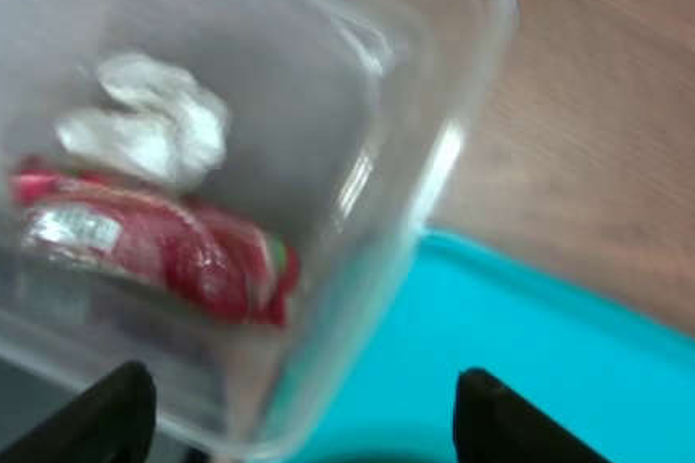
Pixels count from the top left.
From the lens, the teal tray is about 10.9 inches away.
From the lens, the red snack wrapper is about 8.6 inches away.
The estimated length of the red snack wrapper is 5.0 inches.
